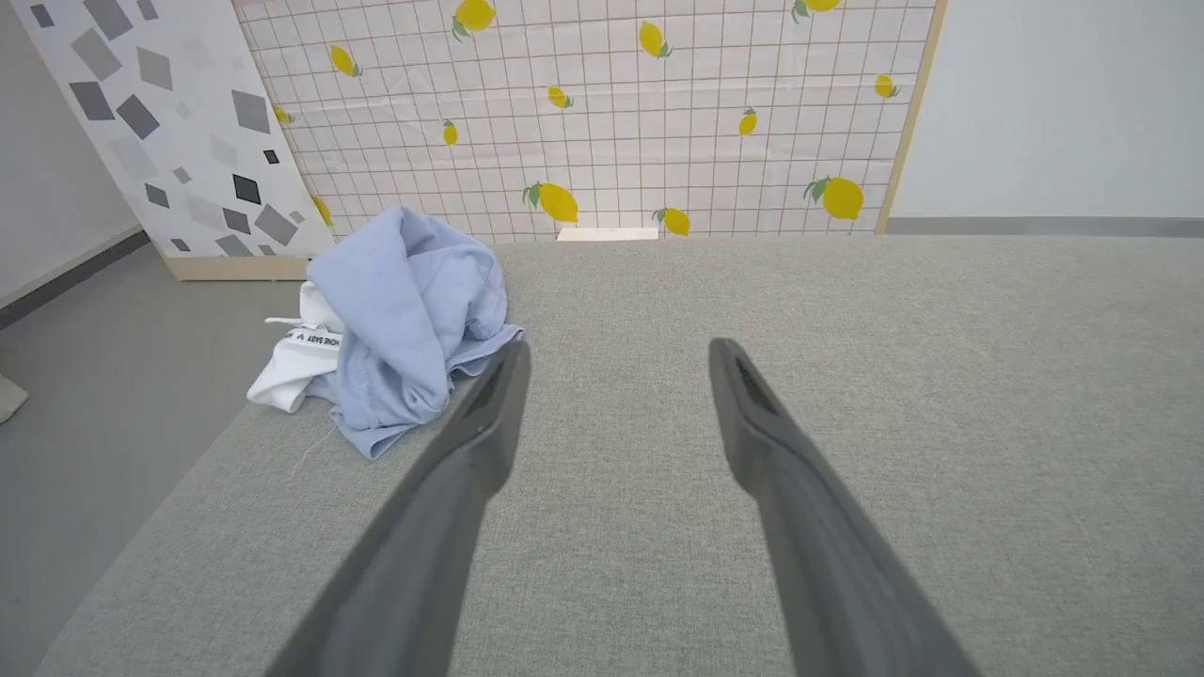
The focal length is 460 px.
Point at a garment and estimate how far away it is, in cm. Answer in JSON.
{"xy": [407, 278], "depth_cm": 29.5}
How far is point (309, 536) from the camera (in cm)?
24.2
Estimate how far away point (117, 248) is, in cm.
140.5
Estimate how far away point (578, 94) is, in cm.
86.1
